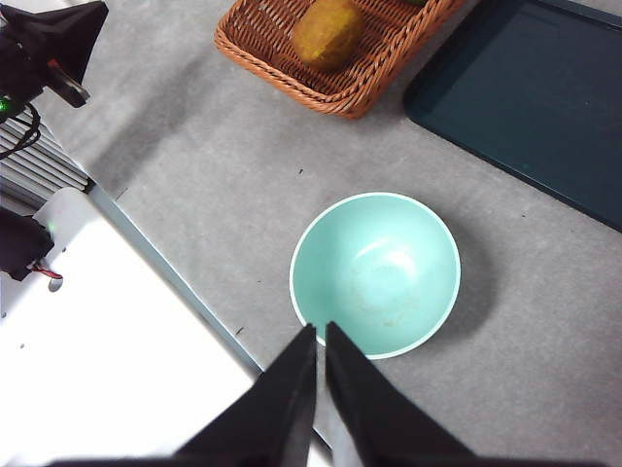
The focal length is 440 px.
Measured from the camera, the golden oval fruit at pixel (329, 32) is 39.8 centimetres away.
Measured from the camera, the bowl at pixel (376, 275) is 35.1 centimetres away.
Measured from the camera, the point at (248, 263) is 39.9 centimetres away.
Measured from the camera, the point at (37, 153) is 145.8 centimetres away.
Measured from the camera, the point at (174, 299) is 41.0 centimetres away.
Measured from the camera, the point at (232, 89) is 48.7 centimetres away.
